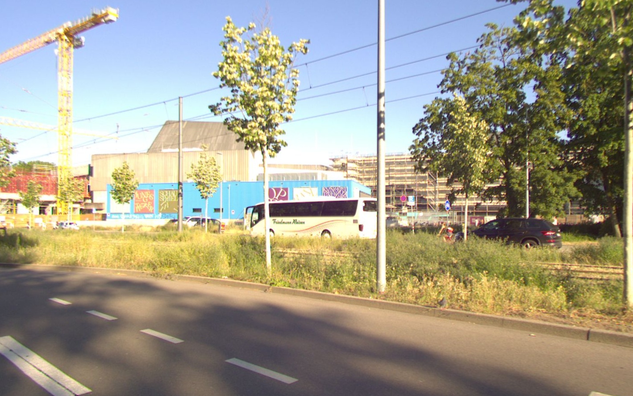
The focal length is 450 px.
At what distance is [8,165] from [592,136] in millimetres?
33409

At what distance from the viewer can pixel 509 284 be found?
706cm

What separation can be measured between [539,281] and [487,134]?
11.5m

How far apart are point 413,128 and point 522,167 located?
7.84m

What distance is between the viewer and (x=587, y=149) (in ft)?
115

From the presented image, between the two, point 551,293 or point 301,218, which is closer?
point 551,293

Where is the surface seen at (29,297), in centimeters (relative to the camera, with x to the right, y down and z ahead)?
(-567, 193, 903)

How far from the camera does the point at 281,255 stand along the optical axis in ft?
39.9

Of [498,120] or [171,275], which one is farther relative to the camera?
[498,120]

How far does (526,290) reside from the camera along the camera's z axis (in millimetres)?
6777

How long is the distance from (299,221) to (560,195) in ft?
60.3

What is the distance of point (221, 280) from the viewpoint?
9.87 m

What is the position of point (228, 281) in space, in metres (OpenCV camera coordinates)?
(-1.92, 1.78, 9.81)

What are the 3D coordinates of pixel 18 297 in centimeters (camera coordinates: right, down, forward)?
(-599, 194, 918)

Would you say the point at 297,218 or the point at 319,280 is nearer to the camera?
the point at 319,280

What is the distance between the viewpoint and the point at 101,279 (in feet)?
38.2

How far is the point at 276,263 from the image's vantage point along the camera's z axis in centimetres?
998

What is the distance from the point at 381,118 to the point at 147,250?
9.34m

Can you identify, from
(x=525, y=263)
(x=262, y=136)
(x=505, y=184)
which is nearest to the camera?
(x=525, y=263)

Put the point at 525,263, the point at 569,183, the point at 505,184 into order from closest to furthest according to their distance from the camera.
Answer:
the point at 525,263 < the point at 569,183 < the point at 505,184

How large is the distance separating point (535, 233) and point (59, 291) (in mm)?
17031

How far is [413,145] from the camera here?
32176 millimetres

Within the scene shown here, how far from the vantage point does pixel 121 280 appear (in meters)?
11.4
